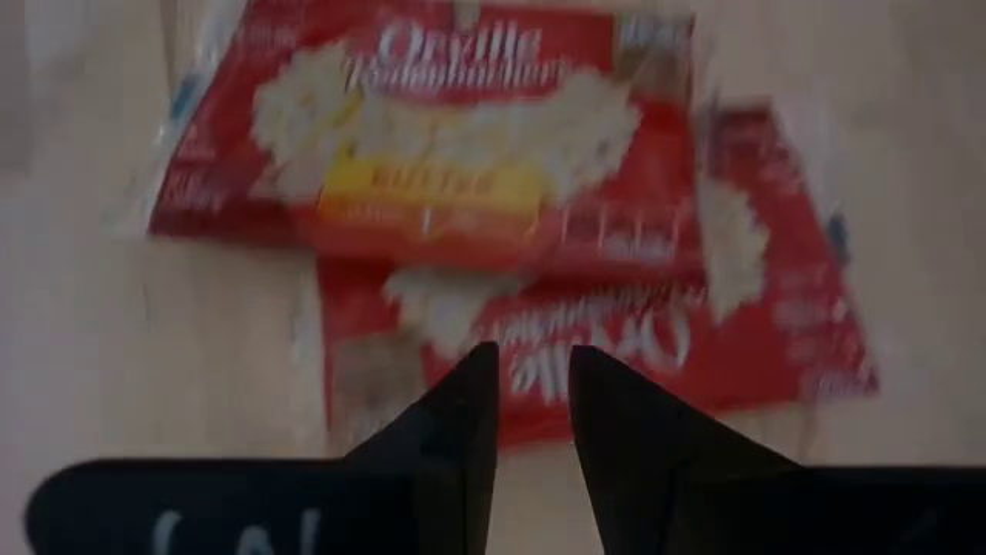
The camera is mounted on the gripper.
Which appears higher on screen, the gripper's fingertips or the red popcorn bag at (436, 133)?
In the picture, the red popcorn bag at (436, 133) appears higher than the gripper's fingertips.
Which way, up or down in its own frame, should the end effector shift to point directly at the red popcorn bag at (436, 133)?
It's up.
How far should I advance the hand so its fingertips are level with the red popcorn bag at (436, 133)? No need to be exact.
8 cm ahead.
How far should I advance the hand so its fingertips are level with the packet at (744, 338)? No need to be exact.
5 cm ahead.
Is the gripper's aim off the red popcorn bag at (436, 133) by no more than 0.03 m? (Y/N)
N
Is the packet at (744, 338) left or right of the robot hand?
Going by the photo, right.
